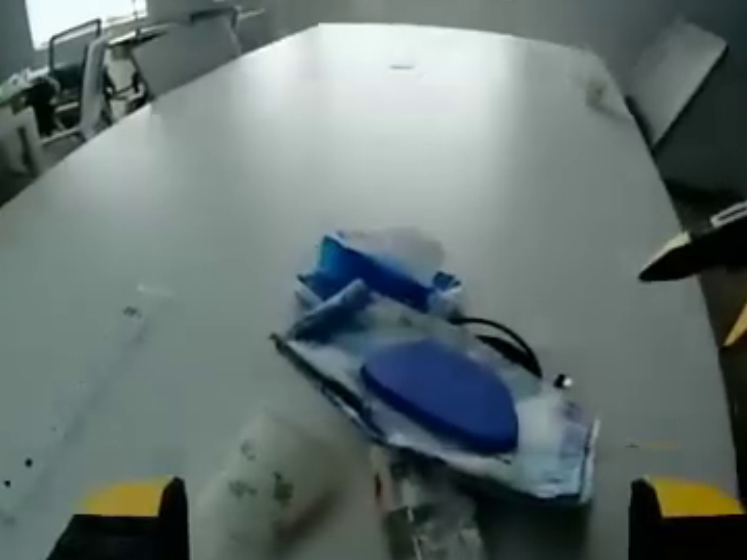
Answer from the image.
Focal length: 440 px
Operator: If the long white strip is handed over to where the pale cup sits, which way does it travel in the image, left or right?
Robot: right
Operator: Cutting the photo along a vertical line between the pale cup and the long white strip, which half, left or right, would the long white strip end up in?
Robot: left
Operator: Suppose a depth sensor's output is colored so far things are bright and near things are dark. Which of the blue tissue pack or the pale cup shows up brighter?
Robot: the blue tissue pack
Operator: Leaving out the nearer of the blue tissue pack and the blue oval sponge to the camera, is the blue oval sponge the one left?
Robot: no
